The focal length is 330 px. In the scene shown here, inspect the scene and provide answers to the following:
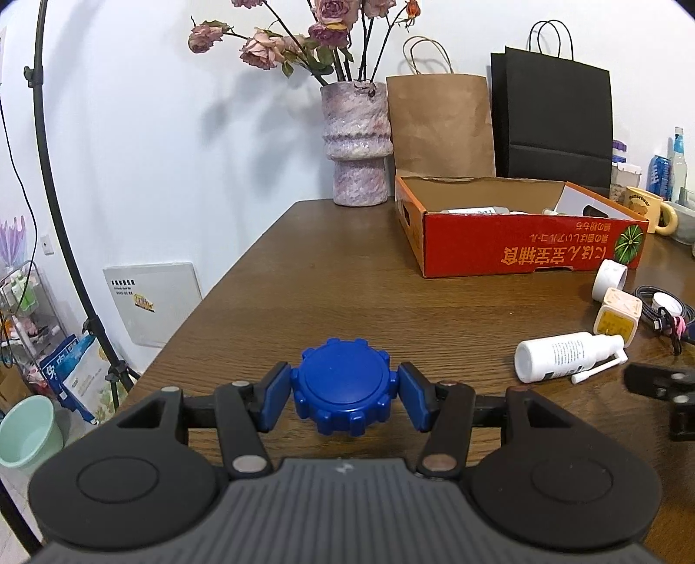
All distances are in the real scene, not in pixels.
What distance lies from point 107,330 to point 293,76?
1153 millimetres

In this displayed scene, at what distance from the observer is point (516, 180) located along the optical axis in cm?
47.1

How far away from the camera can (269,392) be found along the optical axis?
108 millimetres

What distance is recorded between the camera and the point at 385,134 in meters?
0.535

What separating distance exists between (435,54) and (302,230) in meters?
0.463

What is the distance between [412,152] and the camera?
0.580 m

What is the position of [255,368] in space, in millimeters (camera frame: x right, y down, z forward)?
(-66, 58, 226)

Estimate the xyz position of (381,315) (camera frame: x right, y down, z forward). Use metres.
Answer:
(0.030, 0.022, 0.276)

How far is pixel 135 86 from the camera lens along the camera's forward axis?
597mm

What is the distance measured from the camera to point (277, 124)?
635 mm

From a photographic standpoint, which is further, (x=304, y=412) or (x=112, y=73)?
(x=112, y=73)

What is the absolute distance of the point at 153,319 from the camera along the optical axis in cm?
95.2

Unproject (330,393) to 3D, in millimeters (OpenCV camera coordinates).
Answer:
(-7, 44, 132)

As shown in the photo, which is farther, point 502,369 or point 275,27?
point 275,27

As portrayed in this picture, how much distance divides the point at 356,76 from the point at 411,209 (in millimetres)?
406

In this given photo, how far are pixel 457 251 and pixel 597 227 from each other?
0.180 meters

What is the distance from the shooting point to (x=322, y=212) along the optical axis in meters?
0.574

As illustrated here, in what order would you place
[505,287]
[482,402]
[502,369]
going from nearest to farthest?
1. [482,402]
2. [502,369]
3. [505,287]

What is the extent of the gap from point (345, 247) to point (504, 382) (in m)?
0.275

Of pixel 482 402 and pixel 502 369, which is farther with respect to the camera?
pixel 502 369

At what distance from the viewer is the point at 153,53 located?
551mm

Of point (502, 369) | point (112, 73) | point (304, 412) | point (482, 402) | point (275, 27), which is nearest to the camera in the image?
point (482, 402)

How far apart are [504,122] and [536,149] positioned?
3.05 inches
